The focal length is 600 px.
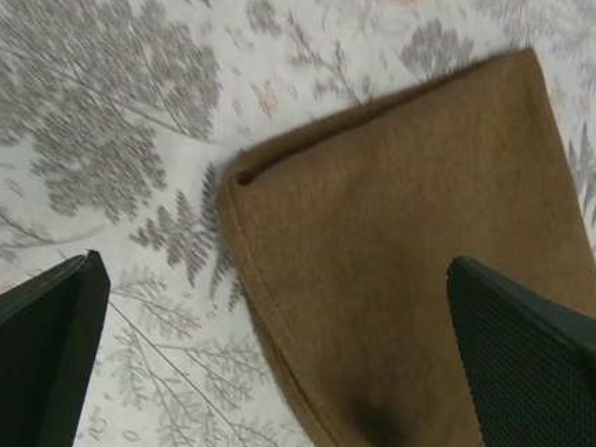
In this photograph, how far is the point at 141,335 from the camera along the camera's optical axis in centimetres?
28.6

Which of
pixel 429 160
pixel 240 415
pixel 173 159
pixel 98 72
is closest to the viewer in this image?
pixel 98 72

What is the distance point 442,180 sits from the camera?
35.2 centimetres

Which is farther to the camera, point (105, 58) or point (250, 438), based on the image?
point (250, 438)

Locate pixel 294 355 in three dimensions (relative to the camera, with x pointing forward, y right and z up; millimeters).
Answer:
(322, -2, -70)

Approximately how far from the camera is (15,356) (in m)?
0.10

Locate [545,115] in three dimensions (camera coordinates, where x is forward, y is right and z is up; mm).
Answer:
(381, 159, 70)

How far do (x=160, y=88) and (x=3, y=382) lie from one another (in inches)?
8.04

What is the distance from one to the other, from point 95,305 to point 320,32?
0.729 ft

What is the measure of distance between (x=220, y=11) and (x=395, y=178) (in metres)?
0.13

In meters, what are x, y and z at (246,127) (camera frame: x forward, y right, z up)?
(0.301, -0.027, 0.049)

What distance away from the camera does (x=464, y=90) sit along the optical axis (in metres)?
0.35

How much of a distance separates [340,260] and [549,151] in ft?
0.56

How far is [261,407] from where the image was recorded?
0.32 m

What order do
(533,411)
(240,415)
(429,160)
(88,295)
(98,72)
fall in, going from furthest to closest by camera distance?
1. (429,160)
2. (240,415)
3. (98,72)
4. (88,295)
5. (533,411)

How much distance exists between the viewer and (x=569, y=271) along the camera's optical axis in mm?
411

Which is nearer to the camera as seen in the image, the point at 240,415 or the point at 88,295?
the point at 88,295

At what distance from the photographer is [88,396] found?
10.89 inches

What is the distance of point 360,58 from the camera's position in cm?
33.1

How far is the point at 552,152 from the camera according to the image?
1.275 ft

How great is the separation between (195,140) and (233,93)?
0.03 m

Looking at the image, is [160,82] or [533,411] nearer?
[533,411]

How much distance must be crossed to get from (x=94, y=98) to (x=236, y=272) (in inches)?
4.34
